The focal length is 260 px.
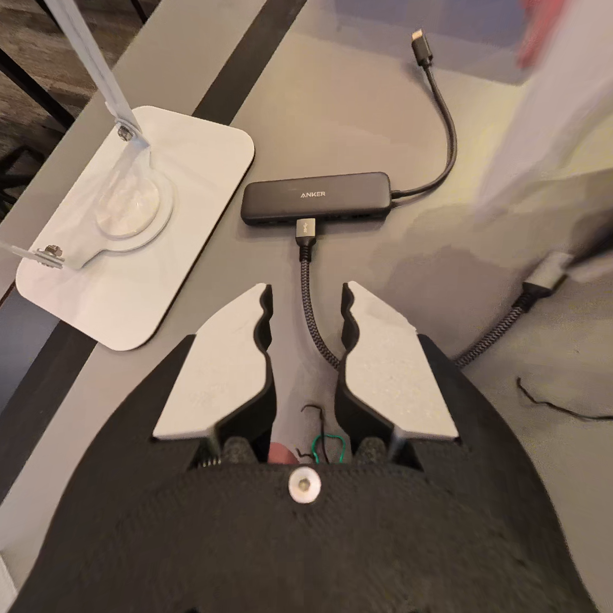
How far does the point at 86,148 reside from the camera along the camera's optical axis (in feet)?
0.906

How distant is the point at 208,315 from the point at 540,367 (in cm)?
23.5

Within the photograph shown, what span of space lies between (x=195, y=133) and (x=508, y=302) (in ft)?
1.009

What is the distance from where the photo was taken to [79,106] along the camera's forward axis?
1.537 m

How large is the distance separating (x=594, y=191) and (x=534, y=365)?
13.7cm

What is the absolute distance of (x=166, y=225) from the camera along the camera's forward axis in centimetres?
23.1

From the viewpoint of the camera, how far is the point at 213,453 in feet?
0.210

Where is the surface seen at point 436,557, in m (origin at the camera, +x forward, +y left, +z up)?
(0.041, -0.020, -0.040)

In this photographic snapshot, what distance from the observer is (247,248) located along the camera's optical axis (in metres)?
0.218

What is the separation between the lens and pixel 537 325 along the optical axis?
0.561 ft

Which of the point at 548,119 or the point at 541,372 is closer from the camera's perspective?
the point at 548,119

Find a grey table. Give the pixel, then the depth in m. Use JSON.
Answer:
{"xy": [331, 109], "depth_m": 0.240}

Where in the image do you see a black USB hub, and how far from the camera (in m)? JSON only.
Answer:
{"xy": [316, 198], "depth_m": 0.205}

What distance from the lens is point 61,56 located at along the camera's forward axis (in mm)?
1685

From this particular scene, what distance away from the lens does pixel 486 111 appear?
0.706 ft

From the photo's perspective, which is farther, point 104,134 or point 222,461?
point 104,134

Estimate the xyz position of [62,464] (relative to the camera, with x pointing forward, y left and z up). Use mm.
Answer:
(196, 186, -120)

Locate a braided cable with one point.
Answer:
(310, 318)

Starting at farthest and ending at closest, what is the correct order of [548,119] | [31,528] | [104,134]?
[104,134], [31,528], [548,119]
